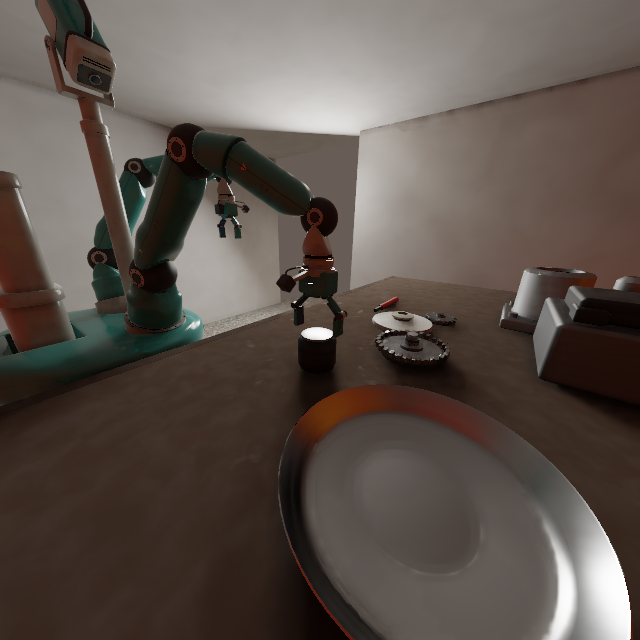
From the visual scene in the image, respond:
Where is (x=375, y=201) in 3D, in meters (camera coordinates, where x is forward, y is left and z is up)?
(2.349, -0.525, 1.121)

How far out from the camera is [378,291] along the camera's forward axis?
1.368 m

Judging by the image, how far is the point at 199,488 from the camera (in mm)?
317

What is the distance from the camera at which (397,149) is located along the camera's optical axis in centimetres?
212.3

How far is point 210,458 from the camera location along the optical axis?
358 mm

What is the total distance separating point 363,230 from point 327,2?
5.245ft

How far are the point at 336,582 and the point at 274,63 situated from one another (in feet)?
6.647

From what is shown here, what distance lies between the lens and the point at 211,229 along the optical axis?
279.0 cm

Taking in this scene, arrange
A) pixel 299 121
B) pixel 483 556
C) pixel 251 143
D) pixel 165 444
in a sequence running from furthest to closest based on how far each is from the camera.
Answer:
1. pixel 251 143
2. pixel 299 121
3. pixel 165 444
4. pixel 483 556

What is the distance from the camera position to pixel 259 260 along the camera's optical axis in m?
3.418

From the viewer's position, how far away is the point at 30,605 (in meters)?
0.217

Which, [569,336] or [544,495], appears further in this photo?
[569,336]

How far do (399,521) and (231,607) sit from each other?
180 millimetres

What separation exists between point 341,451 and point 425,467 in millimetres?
117

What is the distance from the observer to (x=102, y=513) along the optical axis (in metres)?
0.287

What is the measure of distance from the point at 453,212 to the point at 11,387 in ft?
8.152

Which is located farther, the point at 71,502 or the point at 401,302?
the point at 401,302

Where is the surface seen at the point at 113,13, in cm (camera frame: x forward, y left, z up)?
(106.9, 88.9, 131.9)

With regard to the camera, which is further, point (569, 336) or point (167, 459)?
point (569, 336)

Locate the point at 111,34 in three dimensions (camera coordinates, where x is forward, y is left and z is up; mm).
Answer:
(1187, 997, 1365)

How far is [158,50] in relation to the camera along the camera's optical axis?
128.8cm

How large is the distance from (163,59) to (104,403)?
1.870m

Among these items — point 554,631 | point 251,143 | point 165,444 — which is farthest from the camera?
point 251,143
